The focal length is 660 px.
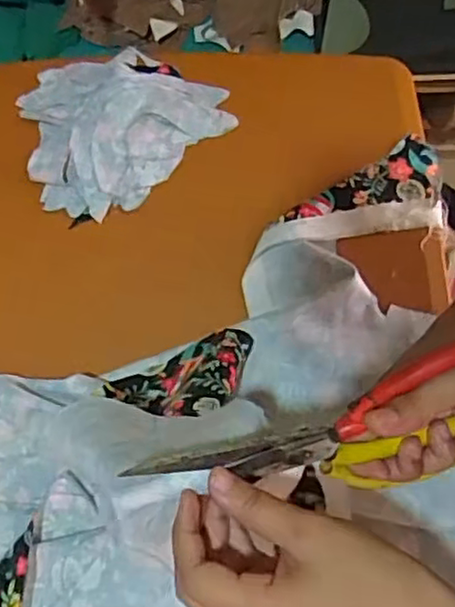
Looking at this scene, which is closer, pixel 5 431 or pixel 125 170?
pixel 5 431

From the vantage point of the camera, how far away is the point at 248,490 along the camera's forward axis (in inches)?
12.50

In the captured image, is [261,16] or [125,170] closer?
[125,170]

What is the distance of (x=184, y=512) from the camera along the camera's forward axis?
0.319 metres

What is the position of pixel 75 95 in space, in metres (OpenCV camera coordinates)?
(-0.151, -0.206, 0.644)

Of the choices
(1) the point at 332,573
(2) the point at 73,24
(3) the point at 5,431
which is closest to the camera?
(1) the point at 332,573

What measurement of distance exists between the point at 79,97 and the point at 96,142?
0.209 feet

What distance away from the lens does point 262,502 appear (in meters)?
0.313

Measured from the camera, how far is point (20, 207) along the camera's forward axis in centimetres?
62.0

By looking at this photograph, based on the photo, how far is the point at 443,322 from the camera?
35.4 cm

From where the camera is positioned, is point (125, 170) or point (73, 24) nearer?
point (125, 170)

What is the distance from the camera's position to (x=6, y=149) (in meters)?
0.636

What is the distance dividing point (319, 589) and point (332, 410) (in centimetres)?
26.3

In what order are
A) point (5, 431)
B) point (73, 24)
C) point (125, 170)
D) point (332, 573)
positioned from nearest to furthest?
1. point (332, 573)
2. point (5, 431)
3. point (125, 170)
4. point (73, 24)

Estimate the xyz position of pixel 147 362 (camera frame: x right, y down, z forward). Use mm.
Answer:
(-66, 48, 553)

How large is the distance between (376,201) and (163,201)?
0.202m

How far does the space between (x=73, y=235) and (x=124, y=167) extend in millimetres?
80

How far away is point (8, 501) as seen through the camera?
0.547 m

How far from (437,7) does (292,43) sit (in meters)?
0.180

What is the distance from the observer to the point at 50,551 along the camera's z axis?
514 millimetres

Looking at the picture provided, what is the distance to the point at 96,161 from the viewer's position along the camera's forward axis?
0.614 metres

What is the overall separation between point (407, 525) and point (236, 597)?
254 mm

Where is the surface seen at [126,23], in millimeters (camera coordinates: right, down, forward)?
(-119, -330, 756)
